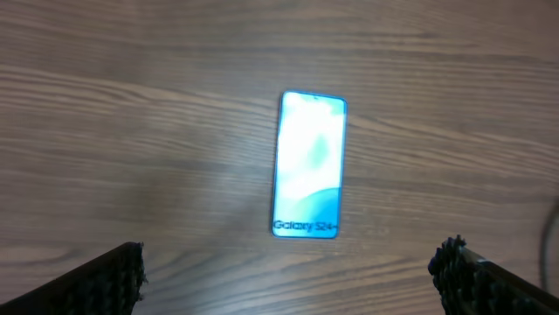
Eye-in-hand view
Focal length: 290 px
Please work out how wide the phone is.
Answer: 7.6 centimeters
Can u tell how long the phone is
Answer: 15.6 centimeters
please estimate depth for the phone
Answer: 31.4 centimeters
